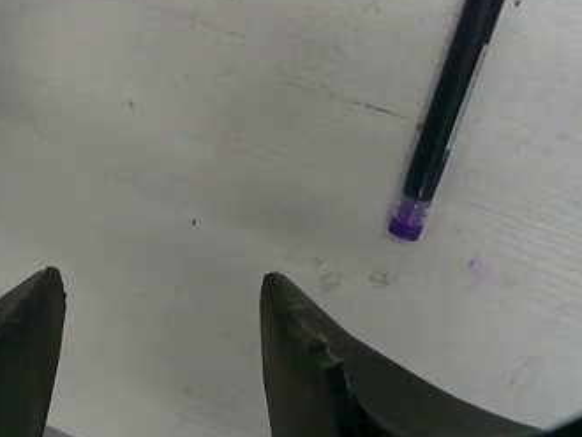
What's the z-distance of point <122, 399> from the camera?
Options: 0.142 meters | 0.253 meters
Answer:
0.253 meters
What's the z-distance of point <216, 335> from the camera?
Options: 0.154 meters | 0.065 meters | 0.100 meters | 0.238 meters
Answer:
0.238 meters
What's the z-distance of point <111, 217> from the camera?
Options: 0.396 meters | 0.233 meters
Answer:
0.233 meters
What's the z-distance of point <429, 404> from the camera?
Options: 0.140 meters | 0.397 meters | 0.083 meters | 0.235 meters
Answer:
0.083 meters
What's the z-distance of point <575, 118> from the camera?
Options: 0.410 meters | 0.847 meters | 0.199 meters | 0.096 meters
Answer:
0.199 meters
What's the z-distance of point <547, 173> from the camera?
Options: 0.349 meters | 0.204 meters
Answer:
0.204 meters
